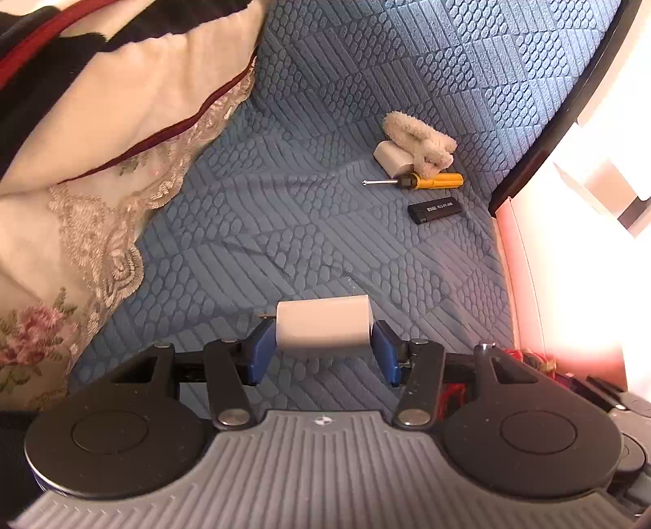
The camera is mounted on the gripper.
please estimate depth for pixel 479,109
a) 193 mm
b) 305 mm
b
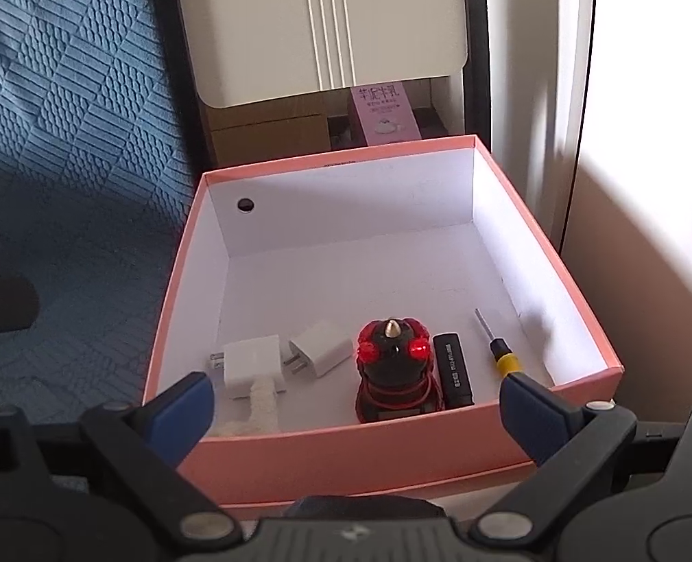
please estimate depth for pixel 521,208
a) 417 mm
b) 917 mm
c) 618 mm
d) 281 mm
a
